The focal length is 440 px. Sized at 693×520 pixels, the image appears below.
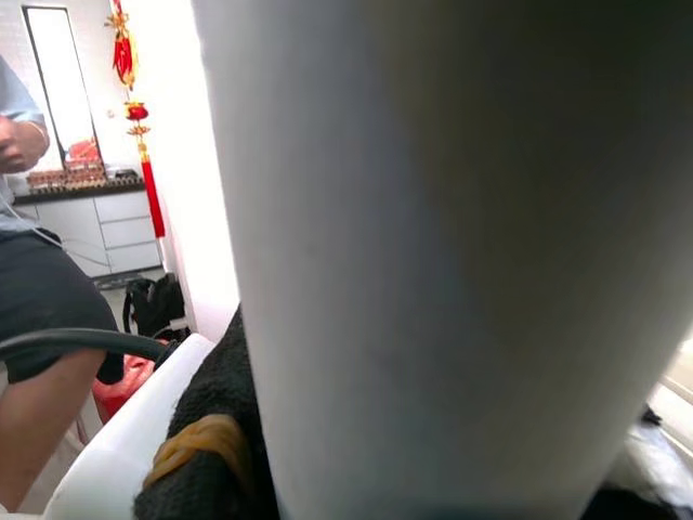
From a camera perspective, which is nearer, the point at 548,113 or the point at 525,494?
the point at 548,113

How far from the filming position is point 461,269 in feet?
0.18

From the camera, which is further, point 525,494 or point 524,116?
point 525,494

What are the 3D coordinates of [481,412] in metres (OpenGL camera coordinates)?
(0.018, -0.022, -0.062)

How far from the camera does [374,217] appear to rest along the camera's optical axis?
54mm

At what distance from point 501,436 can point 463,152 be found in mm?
41

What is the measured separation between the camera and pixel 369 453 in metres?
0.07

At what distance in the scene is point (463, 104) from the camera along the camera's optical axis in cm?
4.7

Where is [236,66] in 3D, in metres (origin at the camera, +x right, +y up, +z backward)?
(-0.012, 0.020, -0.046)

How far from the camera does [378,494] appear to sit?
68 millimetres

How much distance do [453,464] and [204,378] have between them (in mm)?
41

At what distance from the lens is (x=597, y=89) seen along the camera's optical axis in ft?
0.15

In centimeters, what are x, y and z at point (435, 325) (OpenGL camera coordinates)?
(1.1, -0.9, -5.8)

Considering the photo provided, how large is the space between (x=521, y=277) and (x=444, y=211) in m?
0.01

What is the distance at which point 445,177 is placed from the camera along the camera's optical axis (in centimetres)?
5.0

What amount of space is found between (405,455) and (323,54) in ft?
0.18

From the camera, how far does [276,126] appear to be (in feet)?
0.16

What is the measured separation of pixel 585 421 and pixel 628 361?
1.1cm

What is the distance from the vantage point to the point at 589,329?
2.32 inches

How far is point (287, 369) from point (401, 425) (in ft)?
0.06
